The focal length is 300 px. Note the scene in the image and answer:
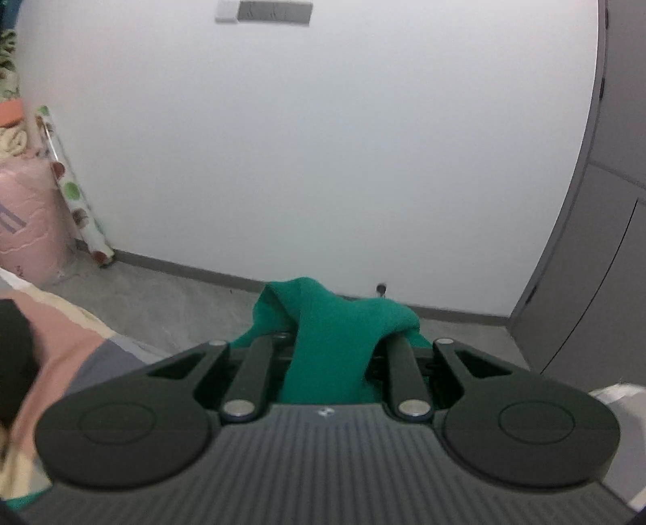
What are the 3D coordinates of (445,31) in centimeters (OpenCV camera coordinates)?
(42.2, -77.2, 77.5)

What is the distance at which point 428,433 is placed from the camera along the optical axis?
0.05 m

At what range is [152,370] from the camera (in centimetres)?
6.6

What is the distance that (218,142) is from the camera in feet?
3.19

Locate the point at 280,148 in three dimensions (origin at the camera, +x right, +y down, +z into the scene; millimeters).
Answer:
(-157, -358, 992)

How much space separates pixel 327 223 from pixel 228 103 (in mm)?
577

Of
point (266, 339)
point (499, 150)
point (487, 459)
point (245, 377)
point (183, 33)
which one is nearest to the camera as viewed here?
point (487, 459)

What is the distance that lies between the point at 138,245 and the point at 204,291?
0.39 m

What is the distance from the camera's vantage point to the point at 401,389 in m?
0.06

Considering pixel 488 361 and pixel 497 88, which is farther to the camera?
pixel 497 88

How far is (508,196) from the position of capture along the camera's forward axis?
1054 mm

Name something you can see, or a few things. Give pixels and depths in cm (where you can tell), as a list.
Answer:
- grey floor (170, 303): 113.2 cm
- grey wardrobe (606, 242)
- white wall (323, 141): 98.2 cm
- green hoodie (335, 323)

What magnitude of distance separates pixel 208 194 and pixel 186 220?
0.525ft

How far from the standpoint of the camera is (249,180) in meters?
1.05

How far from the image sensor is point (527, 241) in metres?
1.14

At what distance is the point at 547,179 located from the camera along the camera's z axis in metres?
1.00

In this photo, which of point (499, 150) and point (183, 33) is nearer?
point (183, 33)

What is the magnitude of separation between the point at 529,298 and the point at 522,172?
2.045 feet
